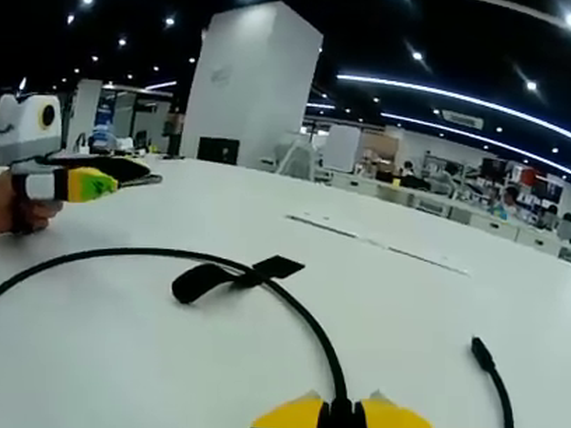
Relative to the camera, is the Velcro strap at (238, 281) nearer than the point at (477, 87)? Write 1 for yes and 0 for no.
1
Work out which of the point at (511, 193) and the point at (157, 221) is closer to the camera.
point at (157, 221)
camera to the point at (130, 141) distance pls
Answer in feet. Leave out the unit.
4.1
